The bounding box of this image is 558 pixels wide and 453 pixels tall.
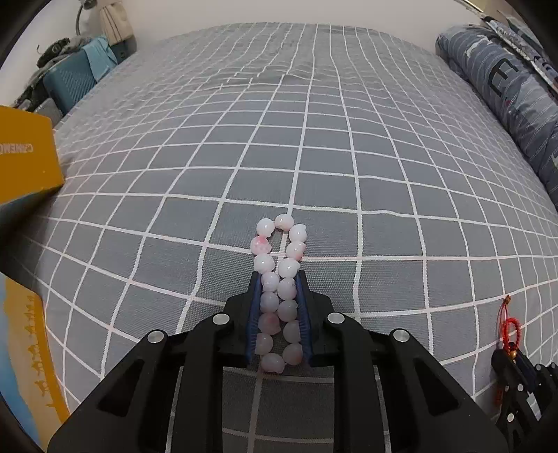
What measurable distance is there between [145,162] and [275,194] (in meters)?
0.147

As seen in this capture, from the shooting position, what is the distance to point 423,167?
0.177 m

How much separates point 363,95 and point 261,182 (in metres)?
0.264

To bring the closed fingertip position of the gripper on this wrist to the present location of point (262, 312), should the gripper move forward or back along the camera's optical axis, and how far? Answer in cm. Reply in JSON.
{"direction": "back", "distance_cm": 2.2}

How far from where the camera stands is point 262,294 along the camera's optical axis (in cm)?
11.4

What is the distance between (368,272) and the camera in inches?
4.70

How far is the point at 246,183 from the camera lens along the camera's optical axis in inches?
6.43

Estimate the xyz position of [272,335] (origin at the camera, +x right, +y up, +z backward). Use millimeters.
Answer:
(-3, -55, -102)

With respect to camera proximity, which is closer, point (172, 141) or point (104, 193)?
point (104, 193)

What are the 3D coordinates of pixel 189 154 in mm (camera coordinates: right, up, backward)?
(-86, 73, -189)

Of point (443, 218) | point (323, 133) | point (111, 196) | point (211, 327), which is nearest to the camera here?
point (211, 327)

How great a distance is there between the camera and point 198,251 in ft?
0.428

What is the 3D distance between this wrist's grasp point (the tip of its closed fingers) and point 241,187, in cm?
7.8

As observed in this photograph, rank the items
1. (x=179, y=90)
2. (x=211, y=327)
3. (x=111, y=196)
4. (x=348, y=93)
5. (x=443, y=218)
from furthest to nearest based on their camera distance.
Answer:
(x=179, y=90)
(x=348, y=93)
(x=111, y=196)
(x=443, y=218)
(x=211, y=327)

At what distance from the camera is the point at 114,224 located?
14.3 centimetres

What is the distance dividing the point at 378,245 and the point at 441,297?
5.9 cm

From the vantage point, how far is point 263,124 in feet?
0.704

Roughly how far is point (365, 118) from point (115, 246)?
29.7 centimetres

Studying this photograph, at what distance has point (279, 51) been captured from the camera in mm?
427

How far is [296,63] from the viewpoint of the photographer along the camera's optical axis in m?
0.362

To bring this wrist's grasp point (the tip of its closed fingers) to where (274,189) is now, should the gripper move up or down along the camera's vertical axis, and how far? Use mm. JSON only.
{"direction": "up", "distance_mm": 64}

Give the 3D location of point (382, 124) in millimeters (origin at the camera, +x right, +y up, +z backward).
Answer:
(131, 130, -222)

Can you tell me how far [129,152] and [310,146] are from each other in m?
0.211

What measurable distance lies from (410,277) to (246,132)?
199mm

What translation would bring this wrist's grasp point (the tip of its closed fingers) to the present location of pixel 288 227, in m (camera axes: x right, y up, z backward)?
(0.007, 0.036, -0.006)

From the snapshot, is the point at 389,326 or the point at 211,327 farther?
the point at 389,326

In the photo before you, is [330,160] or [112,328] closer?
[112,328]
